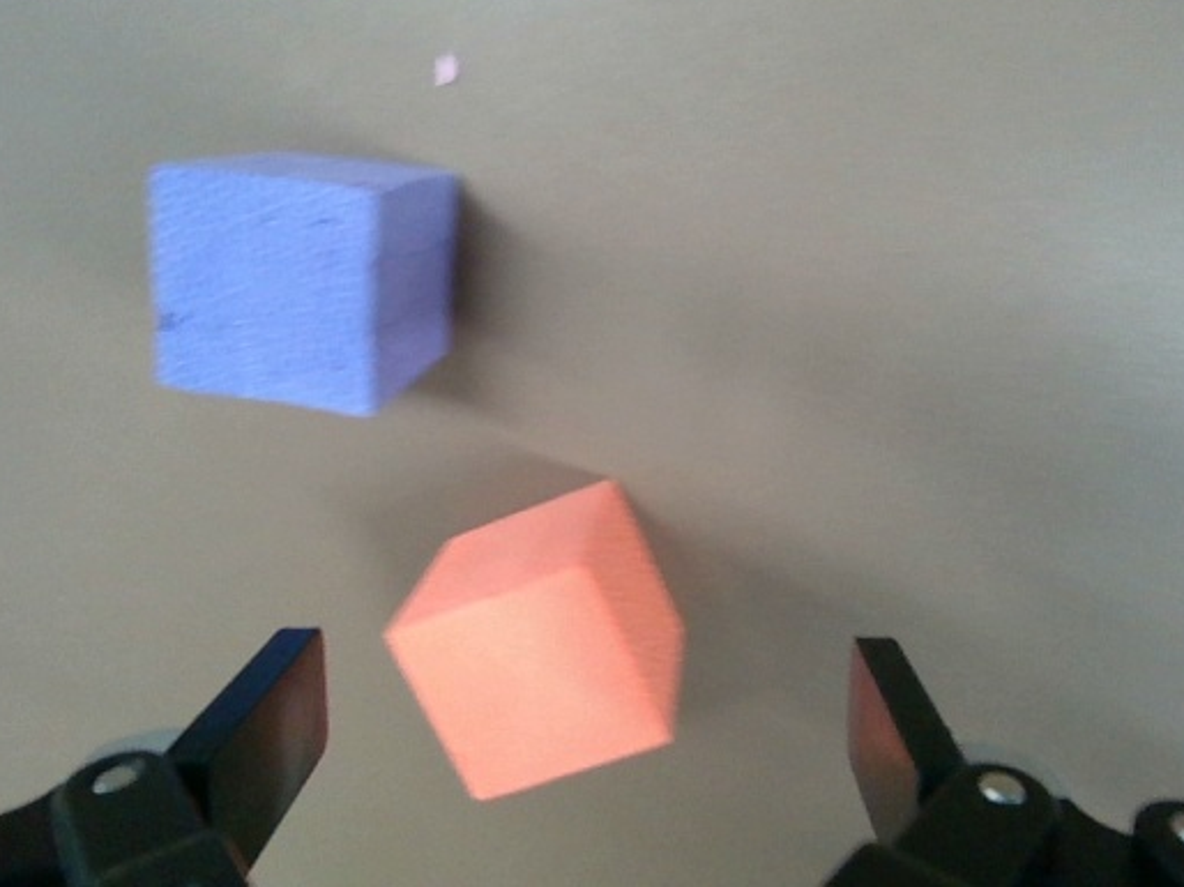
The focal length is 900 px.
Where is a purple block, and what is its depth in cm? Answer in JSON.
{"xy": [302, 270], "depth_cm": 22.4}
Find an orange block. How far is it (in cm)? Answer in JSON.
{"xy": [537, 634], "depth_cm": 24.6}
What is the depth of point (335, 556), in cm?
31.4
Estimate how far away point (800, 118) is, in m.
0.26
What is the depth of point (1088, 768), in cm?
30.1
